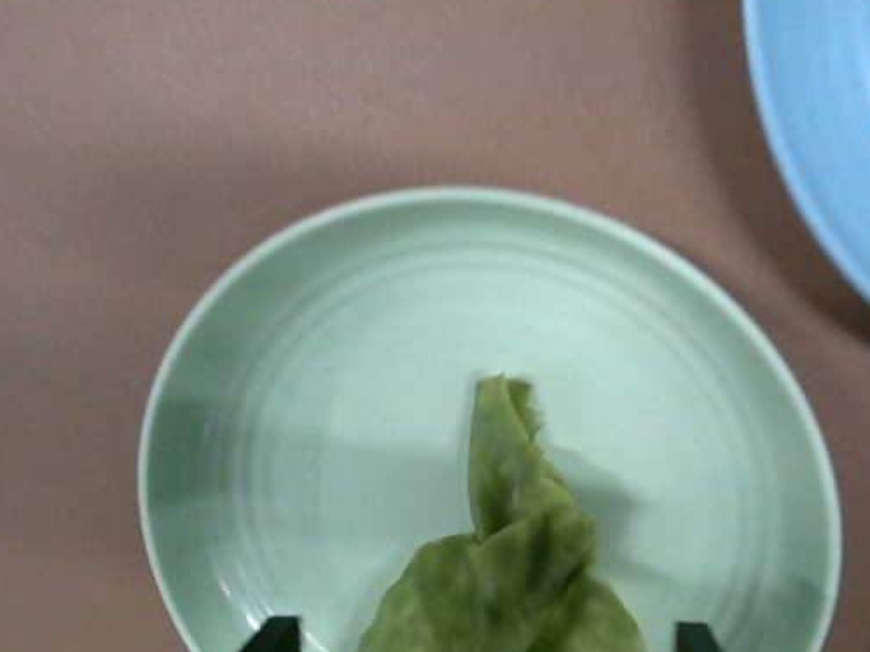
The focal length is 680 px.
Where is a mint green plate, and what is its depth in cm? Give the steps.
Position in the image: (317, 413)
Endpoints: (140, 500), (837, 500)
Apparent size = 837 - 140 = 697 px
Actual size ≈ 18.6 cm
Distance = focal length * actual size / apparent size = 680 * 18.6 / 697 = 18.1 cm
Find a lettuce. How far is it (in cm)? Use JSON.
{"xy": [500, 647], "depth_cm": 17.6}
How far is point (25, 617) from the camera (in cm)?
24.8
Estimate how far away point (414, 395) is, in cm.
19.1
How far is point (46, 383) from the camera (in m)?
0.217
